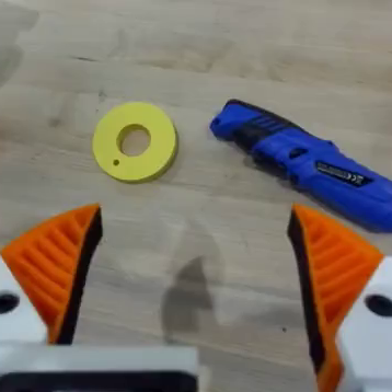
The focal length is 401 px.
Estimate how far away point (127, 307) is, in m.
0.40
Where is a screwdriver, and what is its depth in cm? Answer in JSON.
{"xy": [314, 168], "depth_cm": 37.1}
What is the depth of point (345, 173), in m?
0.37
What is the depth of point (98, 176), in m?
0.44
